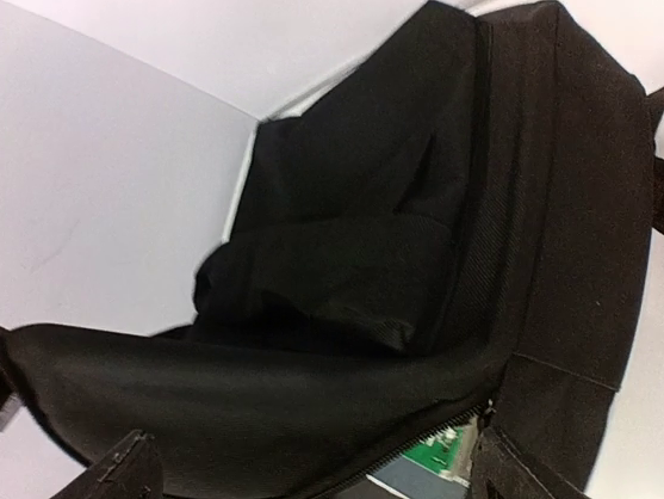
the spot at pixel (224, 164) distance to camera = 77 centimetres.
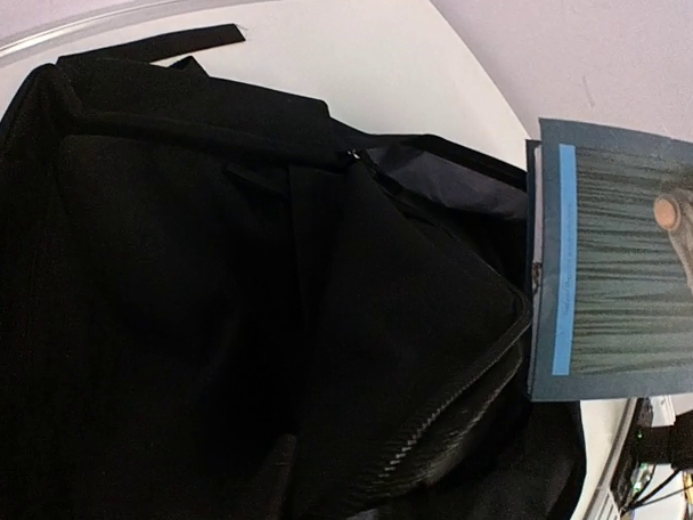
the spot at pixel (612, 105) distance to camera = 42 centimetres.
